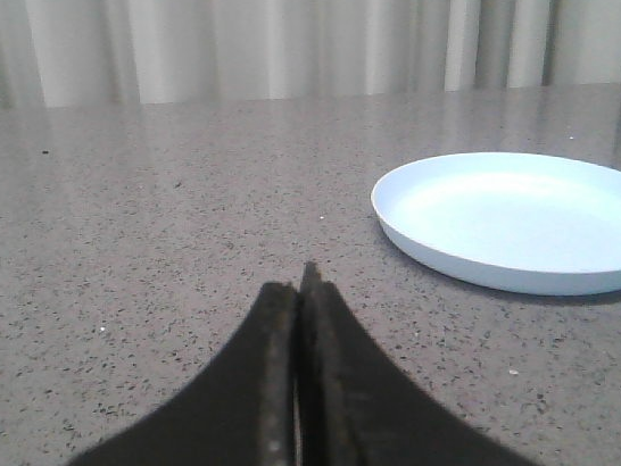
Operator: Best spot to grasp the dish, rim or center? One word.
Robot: Rim
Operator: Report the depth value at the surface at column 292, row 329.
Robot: Maybe 0.102m.
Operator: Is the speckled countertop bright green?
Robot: No, the speckled countertop is grayish brown.
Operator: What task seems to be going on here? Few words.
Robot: Unclear, maybe picking or placing tableware
